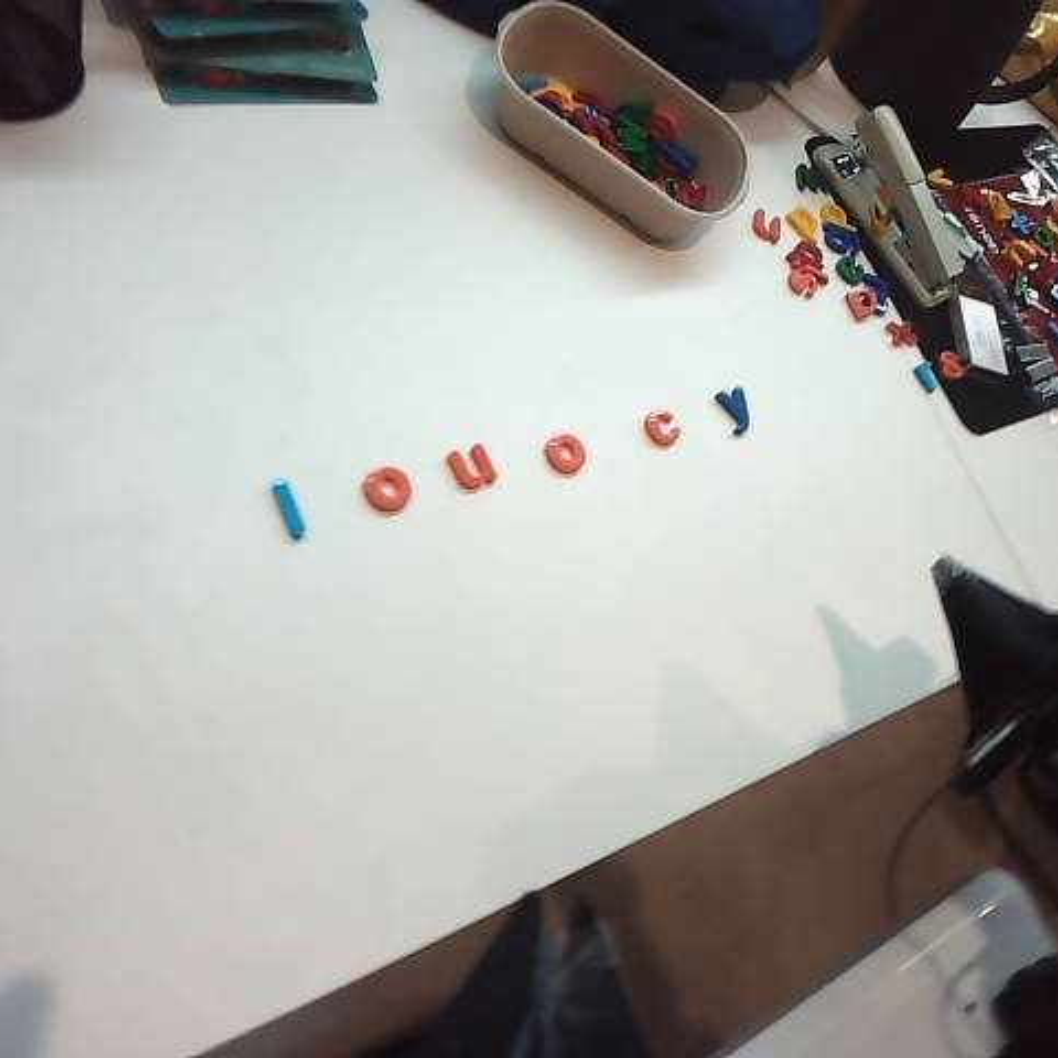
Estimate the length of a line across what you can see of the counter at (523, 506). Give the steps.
Actual span ≈ 47.2 cm
Edges: (325, 108), (678, 816)
Apparent span = √((678 - 325)² + (816 - 108)²) = 791 px
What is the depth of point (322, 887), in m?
0.440
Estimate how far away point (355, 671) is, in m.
0.485
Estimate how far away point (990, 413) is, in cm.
79.8
